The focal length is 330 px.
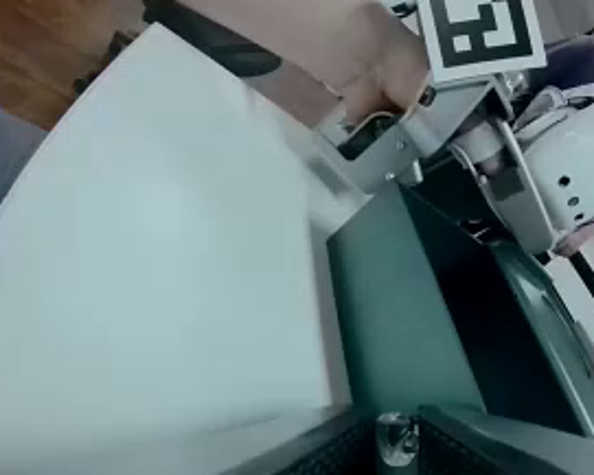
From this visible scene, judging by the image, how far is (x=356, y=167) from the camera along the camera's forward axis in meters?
0.213

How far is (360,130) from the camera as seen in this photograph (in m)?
0.212

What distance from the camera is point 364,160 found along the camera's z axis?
0.683ft

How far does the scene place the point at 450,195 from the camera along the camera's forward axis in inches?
8.38

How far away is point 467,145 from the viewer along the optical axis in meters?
0.181

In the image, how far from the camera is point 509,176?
0.176 metres
